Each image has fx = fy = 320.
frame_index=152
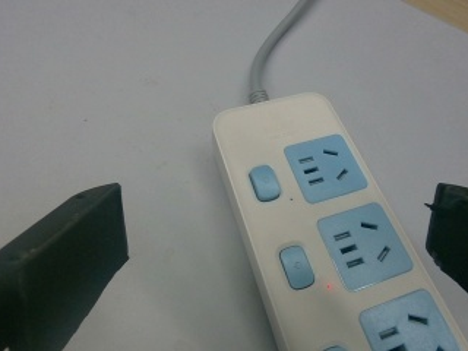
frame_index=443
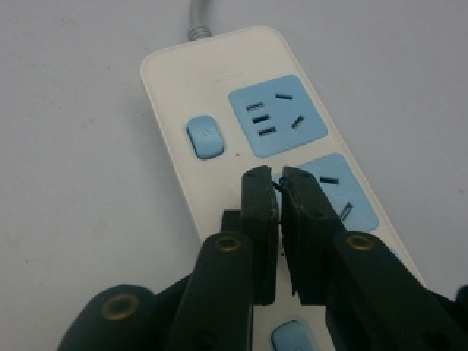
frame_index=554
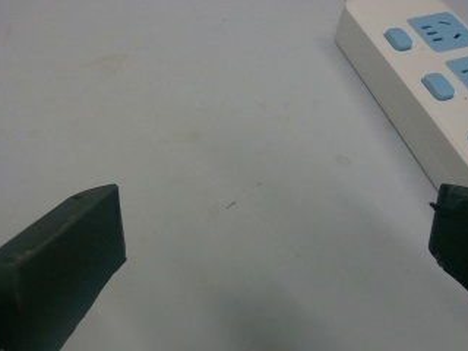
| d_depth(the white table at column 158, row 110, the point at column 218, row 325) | 6 cm |
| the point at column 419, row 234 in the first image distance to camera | 17 cm |
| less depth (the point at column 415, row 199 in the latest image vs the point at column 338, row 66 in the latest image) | The point at column 415, row 199 in the latest image |
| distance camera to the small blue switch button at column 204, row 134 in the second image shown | 13 cm |
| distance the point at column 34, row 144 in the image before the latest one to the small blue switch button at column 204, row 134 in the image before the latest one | 9 cm |
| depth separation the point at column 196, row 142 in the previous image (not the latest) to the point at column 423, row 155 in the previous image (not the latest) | 4 cm |
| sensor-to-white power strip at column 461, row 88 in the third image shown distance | 17 cm |
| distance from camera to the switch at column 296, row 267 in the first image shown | 13 cm |
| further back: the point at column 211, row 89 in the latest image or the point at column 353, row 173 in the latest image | The point at column 211, row 89 in the latest image |
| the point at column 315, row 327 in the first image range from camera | 12 cm |
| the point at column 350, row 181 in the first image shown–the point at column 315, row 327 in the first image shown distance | 7 cm |
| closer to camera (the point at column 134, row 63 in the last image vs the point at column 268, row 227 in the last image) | The point at column 268, row 227 in the last image |
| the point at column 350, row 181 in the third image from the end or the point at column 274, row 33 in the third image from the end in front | The point at column 350, row 181 in the third image from the end |
